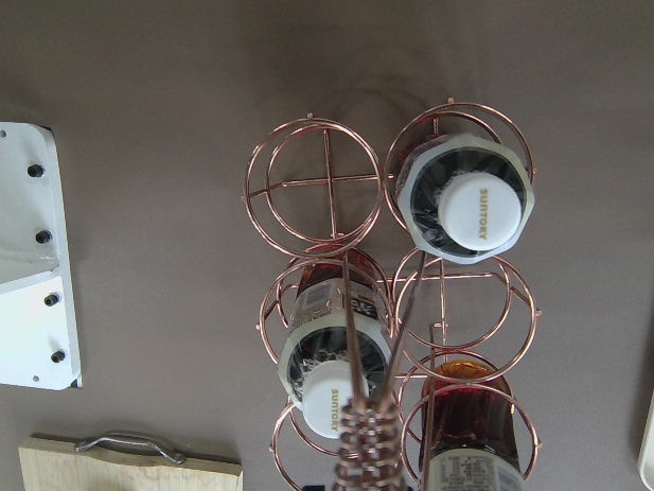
Query: How far is point (512, 240) from me, looking through this camera? (Unit: cm) Leave out the unit.
Result: 25.6
Query: How far does point (204, 15) sit from point (512, 240)? (Unit: cm) Leave out the unit.
Result: 29.3
Query: Quick one: depth of point (58, 242)? (Unit: cm) Leave out the unit.
Result: 44.4
